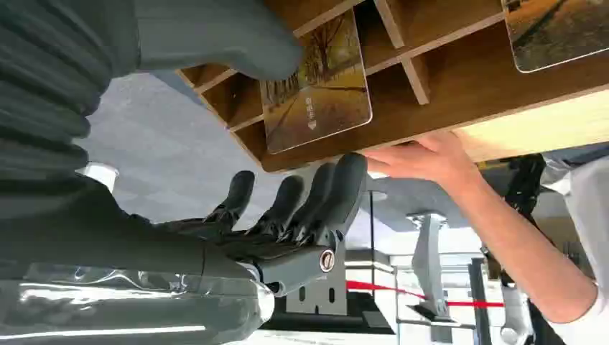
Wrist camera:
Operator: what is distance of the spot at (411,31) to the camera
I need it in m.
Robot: 0.115 m
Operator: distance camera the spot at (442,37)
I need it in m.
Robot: 0.107 m
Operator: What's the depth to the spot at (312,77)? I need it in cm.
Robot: 12.2 cm
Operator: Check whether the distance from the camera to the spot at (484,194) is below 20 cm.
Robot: no
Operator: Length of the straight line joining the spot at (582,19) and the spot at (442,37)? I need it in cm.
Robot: 3.7 cm
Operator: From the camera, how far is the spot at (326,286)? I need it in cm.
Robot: 101.8 cm
